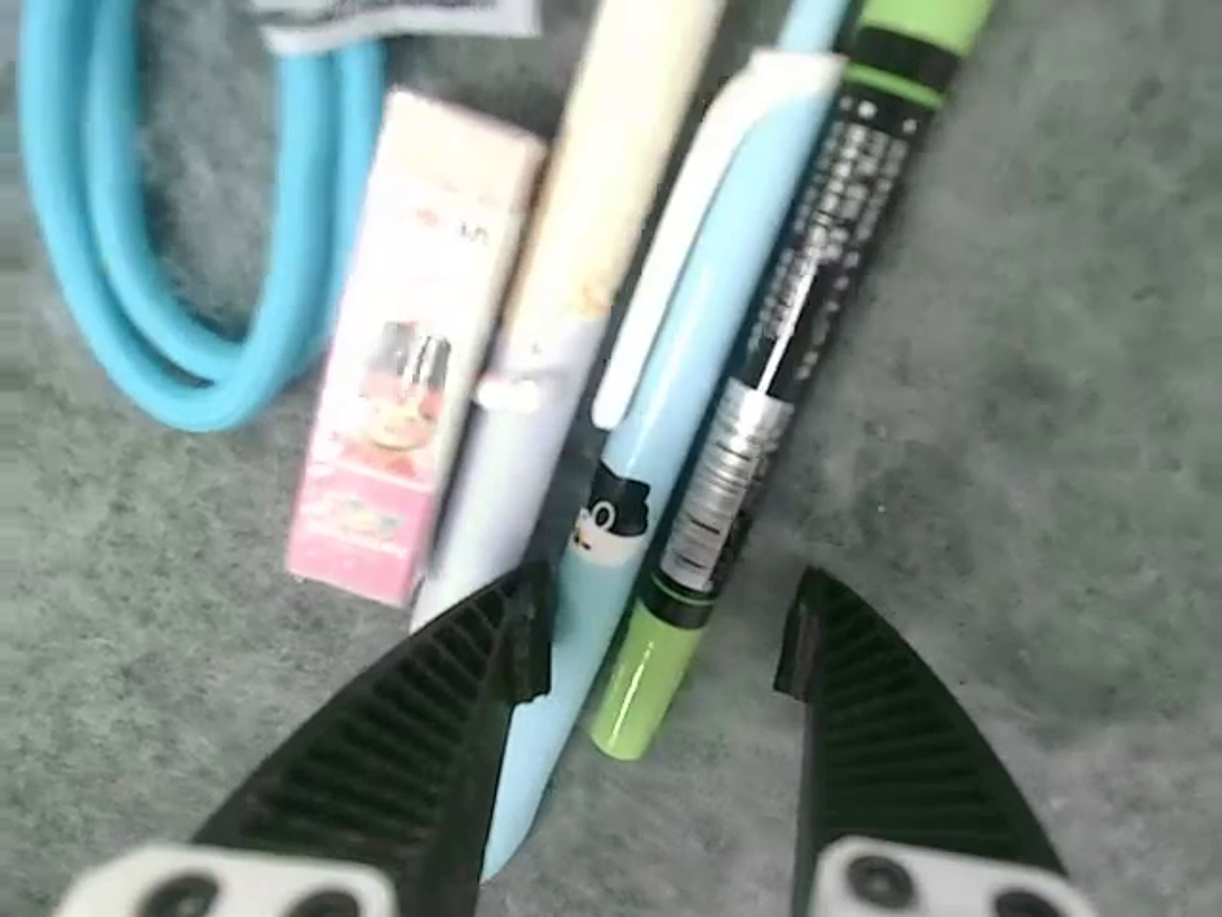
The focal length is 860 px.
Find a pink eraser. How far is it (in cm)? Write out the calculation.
Location: (401, 430)
Endpoints: (329, 583), (471, 113)
Apparent span = sqrt((471 - 329)^2 + (583 - 113)^2) = 491 px
Physical span: about 5.9 cm
Depth = focal length * physical span / apparent span = 860 * 5.9 / 491 = 10.3 cm
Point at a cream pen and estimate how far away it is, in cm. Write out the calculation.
Location: (573, 230)
Endpoints: (512, 294), (604, 328)
Apparent span = sqrt((604 - 512)^2 + (328 - 294)^2) = 98 px
Physical span: about 1.2 cm
Depth = focal length * physical span / apparent span = 860 * 1.2 / 98 = 10.5 cm
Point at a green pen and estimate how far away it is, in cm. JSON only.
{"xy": [802, 306], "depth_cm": 10.5}
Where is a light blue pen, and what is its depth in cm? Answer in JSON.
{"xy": [659, 430], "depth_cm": 11.1}
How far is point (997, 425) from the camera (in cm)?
11.6
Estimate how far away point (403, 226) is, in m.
0.09
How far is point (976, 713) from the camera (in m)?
0.13
